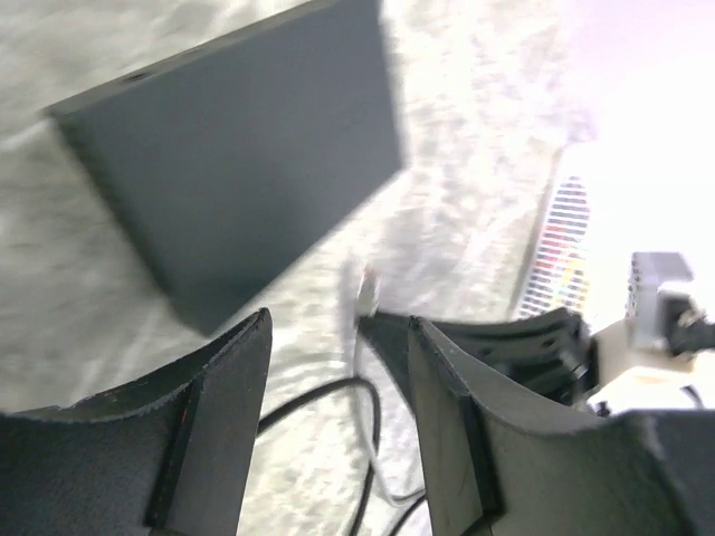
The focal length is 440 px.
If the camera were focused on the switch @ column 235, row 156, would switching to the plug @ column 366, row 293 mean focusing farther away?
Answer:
yes
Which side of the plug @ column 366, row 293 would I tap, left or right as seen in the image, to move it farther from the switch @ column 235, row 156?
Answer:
left
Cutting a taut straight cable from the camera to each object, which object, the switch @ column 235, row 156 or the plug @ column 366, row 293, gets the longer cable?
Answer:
the plug
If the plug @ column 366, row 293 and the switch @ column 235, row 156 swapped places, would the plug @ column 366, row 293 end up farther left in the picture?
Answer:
yes
